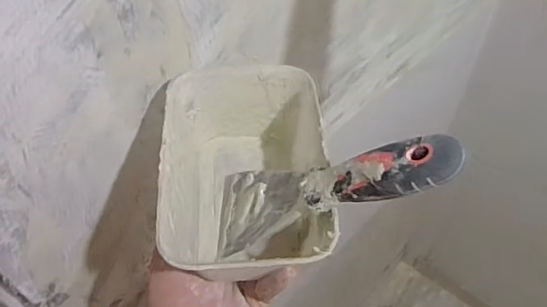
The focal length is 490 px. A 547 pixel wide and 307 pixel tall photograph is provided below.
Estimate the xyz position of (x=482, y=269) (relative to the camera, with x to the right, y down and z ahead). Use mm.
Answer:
(694, 388, 1618)

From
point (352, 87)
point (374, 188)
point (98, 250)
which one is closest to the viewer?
point (374, 188)

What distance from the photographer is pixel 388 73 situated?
2.583 feet

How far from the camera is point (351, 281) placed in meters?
1.744

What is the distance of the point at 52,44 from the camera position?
321 mm

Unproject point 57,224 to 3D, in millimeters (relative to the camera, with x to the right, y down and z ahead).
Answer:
(-183, 60, 413)

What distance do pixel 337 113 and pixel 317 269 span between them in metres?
1.106

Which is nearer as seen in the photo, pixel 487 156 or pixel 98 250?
pixel 98 250

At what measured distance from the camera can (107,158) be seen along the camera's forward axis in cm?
41.5

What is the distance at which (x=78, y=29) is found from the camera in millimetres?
328

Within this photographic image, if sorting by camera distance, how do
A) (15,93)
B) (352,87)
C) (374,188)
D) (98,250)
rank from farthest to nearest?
(352,87)
(98,250)
(15,93)
(374,188)

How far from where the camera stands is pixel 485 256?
1.605 meters

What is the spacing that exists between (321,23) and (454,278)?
4.540ft

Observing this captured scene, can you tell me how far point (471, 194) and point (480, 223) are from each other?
9.7cm

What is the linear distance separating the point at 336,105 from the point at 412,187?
0.440m

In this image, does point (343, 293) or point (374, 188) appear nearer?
point (374, 188)

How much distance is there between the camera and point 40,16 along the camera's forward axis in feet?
0.999

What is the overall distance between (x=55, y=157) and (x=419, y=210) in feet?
5.021

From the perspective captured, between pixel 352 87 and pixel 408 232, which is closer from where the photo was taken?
pixel 352 87

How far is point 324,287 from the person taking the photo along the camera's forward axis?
170.9 centimetres

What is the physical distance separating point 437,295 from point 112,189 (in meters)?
1.527

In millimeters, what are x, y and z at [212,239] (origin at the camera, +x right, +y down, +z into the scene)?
(-49, 70, 393)

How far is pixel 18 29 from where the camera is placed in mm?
298
